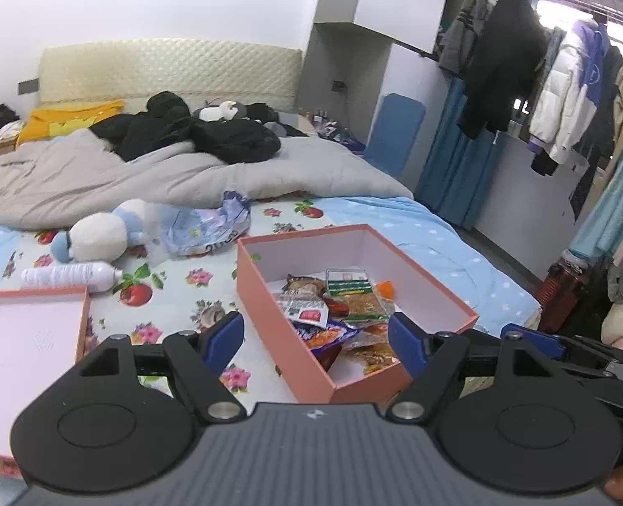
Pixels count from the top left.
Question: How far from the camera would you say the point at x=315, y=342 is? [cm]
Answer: 45.6

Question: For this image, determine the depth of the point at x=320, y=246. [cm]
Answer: 66.8

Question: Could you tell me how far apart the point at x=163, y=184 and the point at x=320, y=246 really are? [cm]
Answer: 45.7

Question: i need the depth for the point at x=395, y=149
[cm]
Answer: 190.4

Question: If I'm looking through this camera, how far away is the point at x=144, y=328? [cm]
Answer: 48.0

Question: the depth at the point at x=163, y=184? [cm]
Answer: 75.5

